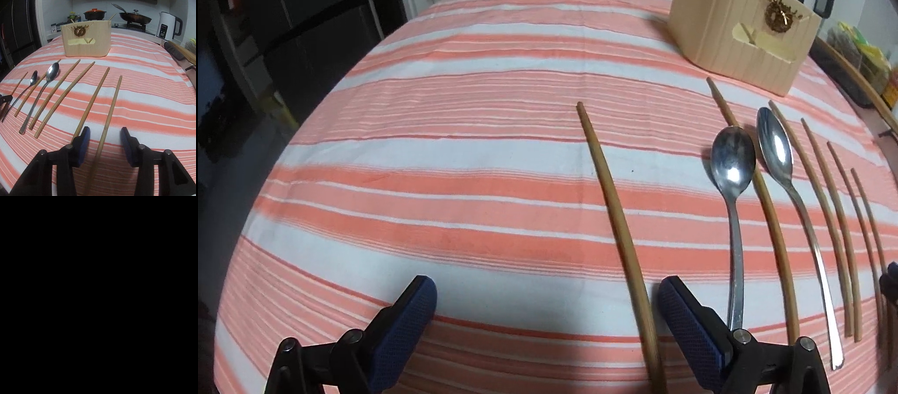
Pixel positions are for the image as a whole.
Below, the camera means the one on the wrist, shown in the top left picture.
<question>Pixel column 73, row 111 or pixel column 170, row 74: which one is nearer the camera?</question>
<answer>pixel column 73, row 111</answer>
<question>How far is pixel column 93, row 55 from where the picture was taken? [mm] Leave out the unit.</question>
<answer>284</answer>
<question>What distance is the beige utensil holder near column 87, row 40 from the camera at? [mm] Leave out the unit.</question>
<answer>248</answer>
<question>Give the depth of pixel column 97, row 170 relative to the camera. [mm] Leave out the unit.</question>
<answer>88</answer>
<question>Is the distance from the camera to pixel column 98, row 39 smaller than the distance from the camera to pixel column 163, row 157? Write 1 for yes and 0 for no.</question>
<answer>0</answer>
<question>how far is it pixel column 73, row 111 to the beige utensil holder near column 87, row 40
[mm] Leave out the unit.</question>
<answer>222</answer>
